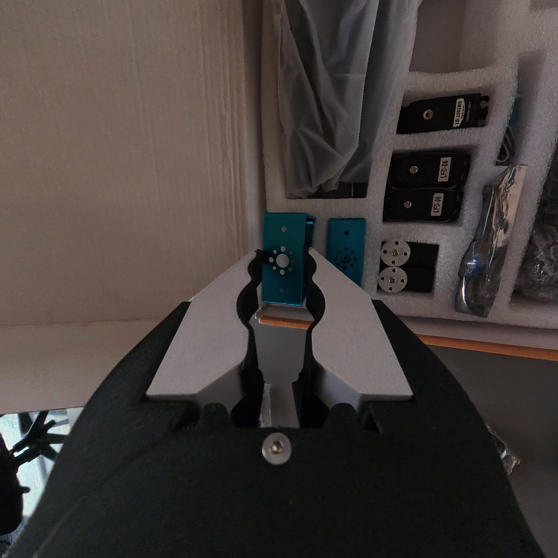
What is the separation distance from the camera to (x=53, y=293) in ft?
0.606

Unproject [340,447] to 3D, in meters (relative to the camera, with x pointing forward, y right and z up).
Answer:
(0.051, 0.012, -0.034)

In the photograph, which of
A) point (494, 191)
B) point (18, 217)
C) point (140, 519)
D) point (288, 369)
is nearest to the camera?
point (140, 519)

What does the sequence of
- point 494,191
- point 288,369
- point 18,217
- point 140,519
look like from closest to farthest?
1. point 140,519
2. point 494,191
3. point 18,217
4. point 288,369

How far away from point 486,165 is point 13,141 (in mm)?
295

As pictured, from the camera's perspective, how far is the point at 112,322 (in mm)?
194

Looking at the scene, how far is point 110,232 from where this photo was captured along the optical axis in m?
0.178

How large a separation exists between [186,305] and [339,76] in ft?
0.480

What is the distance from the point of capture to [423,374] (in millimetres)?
68

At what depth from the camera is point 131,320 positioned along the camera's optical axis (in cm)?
19.5

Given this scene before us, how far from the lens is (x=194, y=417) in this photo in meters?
0.065

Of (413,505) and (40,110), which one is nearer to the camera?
(413,505)

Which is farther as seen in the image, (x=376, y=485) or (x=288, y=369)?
(x=288, y=369)

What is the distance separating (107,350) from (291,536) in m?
0.164

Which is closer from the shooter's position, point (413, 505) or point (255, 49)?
point (413, 505)

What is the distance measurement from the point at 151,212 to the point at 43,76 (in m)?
0.095

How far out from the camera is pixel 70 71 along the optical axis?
0.499 feet

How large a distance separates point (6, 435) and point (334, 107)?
2459 millimetres

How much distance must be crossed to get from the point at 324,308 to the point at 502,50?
18.2 centimetres

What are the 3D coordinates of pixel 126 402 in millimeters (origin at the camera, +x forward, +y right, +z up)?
(64, -38, -31)

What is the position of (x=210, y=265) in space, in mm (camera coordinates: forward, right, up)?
(193, -52, 11)

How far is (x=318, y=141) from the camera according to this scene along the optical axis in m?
0.162

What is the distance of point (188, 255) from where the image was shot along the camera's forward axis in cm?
18.9
